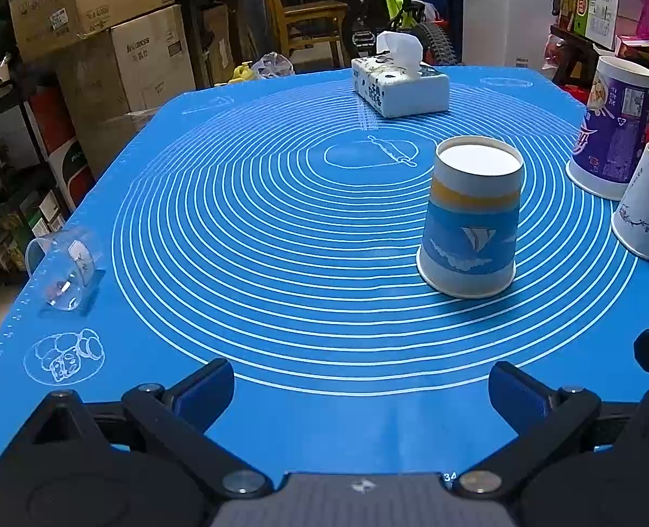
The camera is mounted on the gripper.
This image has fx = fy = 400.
Which object has the greater depth, the spot at (108, 279) or the spot at (413, 321)?
spot at (108, 279)
Which object has the greater depth, the spot at (110, 51) or the spot at (395, 161)?
spot at (110, 51)
Where along the depth axis is the spot at (631, 216), counting from the camera? Use cm. Just the number.
24.7
10 cm: is the spot at (561, 238) farther than that from the camera? Reply YES or NO.
YES.
Could you check if the spot at (292, 281) is closer to the camera than 50 cm? Reply YES or NO.
YES.
